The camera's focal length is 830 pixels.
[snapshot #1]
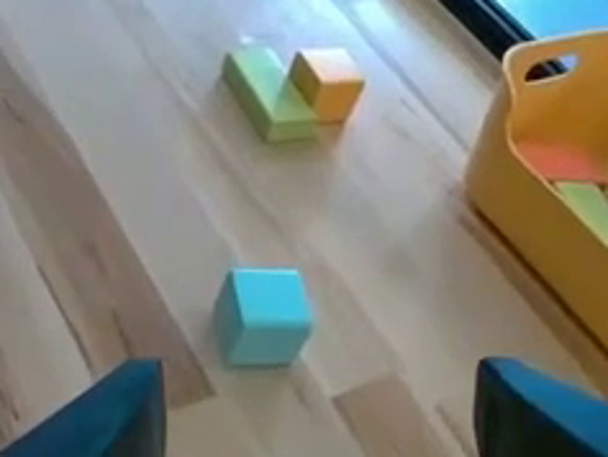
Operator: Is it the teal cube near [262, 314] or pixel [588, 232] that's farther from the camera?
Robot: pixel [588, 232]
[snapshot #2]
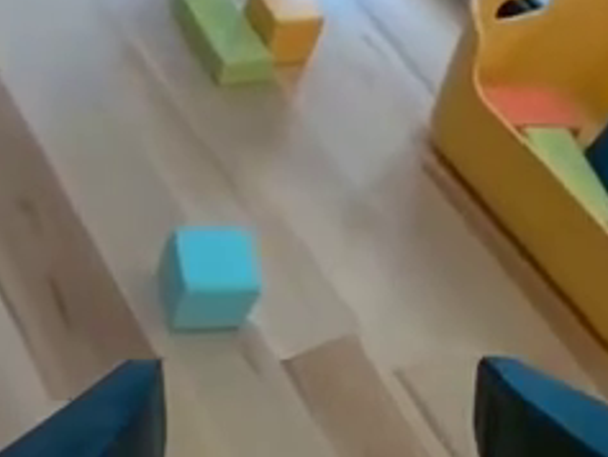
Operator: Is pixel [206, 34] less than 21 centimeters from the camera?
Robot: no
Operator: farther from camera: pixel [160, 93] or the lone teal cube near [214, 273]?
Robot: pixel [160, 93]
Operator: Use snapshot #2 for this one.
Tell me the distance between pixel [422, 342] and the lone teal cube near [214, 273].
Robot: 10.4 centimeters
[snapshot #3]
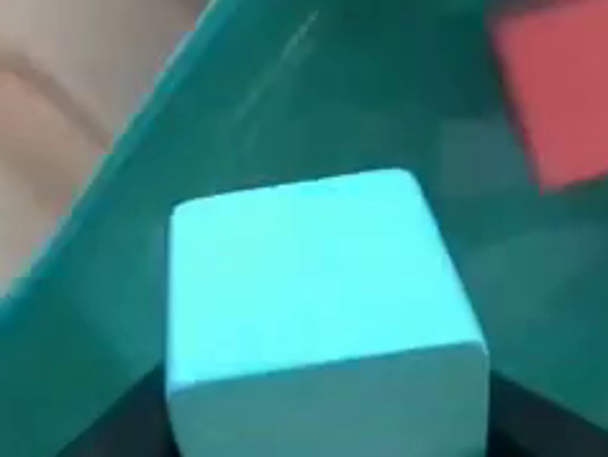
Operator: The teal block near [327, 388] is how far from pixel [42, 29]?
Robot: 12.3 centimeters
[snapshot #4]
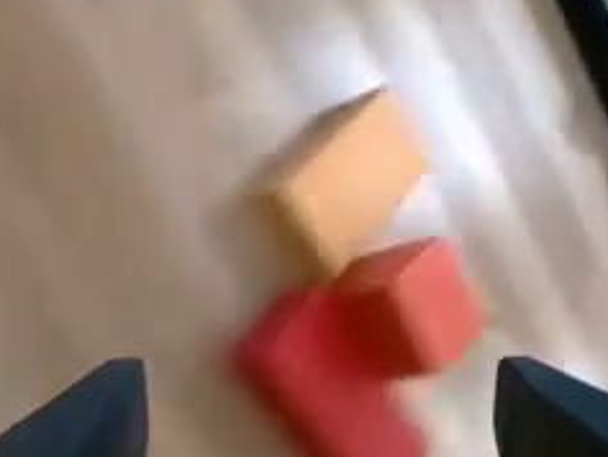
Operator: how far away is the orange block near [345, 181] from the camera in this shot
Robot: 23.1 centimeters
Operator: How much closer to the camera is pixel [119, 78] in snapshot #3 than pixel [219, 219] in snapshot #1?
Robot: 22.2 centimeters
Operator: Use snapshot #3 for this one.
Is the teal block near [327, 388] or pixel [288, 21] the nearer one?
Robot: the teal block near [327, 388]
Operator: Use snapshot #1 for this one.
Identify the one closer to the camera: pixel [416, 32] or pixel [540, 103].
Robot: pixel [540, 103]
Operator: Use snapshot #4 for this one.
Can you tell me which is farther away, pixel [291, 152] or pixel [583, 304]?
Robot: pixel [583, 304]
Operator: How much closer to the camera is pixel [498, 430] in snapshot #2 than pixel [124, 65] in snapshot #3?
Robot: 7.3 centimeters
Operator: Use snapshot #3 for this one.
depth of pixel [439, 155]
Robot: 17.4 centimeters
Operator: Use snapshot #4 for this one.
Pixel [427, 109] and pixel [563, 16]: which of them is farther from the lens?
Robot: pixel [563, 16]
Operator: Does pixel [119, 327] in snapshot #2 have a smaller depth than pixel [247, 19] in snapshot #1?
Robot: yes
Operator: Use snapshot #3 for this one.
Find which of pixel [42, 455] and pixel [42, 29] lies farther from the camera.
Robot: pixel [42, 29]
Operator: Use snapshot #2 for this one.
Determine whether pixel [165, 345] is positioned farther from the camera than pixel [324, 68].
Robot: no
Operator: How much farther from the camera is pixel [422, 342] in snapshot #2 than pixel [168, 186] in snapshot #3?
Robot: 18.7 centimeters
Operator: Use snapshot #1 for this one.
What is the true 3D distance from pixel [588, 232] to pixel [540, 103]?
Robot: 10.7 centimeters
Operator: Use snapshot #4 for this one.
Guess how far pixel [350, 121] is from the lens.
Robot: 23.9 centimeters
